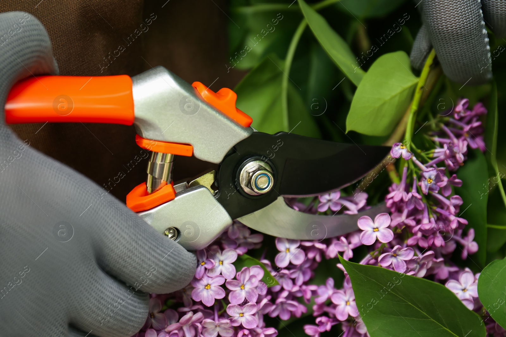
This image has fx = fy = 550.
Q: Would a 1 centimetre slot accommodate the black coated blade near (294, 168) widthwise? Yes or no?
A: No.
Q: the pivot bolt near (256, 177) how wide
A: 1.5 centimetres.
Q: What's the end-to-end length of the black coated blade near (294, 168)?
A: 7.5 centimetres.
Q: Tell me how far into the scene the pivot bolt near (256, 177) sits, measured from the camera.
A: 23.1 centimetres.
